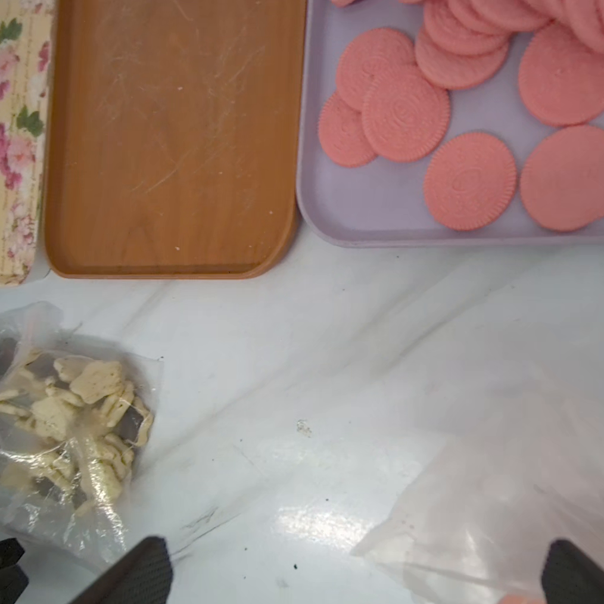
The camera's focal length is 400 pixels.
Which side border of the image, right or left, has more space between it and the brown tray at (177, 76)? Format: JSON
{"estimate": "right"}
Which side of the brown tray at (177, 76) would you tap to send it away from the middle of the picture, right or left? Format: JSON
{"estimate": "right"}
